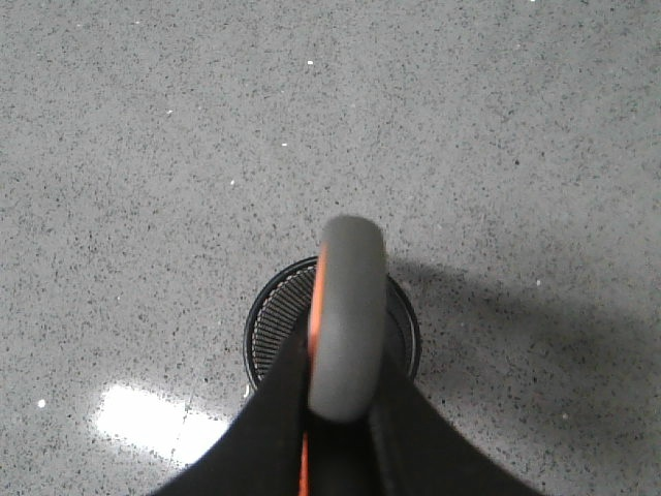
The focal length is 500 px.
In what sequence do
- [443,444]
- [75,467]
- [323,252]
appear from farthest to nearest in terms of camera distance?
[75,467], [323,252], [443,444]

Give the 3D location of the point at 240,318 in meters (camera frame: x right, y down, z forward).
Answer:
(-0.067, 0.058, 0.357)

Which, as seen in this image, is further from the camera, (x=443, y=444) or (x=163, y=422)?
(x=163, y=422)

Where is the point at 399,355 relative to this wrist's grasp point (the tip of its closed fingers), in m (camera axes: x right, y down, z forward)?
(0.031, 0.027, 0.134)

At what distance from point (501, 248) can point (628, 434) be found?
13.5 centimetres

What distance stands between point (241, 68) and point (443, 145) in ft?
0.583

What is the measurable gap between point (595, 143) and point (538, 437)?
0.207 m

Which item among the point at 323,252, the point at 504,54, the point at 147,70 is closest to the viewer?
the point at 323,252

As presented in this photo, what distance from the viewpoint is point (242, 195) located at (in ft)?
1.261

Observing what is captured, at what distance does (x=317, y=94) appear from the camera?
1.322 ft

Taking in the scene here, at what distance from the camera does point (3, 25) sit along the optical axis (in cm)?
46.1

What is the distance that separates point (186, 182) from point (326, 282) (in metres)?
0.331

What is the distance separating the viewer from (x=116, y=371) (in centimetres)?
35.6

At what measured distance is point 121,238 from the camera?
385 mm

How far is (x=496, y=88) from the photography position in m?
0.386

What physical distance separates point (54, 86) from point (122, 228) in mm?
151

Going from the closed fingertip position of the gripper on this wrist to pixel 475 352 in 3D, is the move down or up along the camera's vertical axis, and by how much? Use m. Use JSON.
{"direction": "down", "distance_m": 0.044}

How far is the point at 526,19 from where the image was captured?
1.316ft

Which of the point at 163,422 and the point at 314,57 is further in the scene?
the point at 314,57

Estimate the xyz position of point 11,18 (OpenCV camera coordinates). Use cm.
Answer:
(-29.3, -19.9, 46.2)

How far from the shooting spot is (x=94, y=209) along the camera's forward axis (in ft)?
1.296

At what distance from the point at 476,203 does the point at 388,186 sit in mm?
64

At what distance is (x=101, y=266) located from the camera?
380 mm

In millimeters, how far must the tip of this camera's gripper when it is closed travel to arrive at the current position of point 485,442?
241

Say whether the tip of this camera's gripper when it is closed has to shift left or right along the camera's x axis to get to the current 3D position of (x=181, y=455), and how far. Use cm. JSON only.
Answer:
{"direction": "left", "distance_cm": 10.2}

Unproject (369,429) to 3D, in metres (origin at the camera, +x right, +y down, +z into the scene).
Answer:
(0.006, 0.032, 0.084)

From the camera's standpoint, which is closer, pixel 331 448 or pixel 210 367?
pixel 331 448
